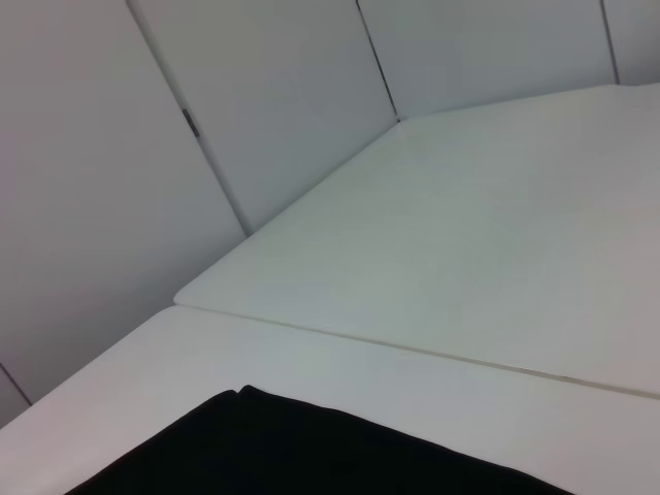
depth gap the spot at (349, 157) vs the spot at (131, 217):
21.9 cm
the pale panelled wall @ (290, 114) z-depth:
101.6 cm
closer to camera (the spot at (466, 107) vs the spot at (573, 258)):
the spot at (573, 258)
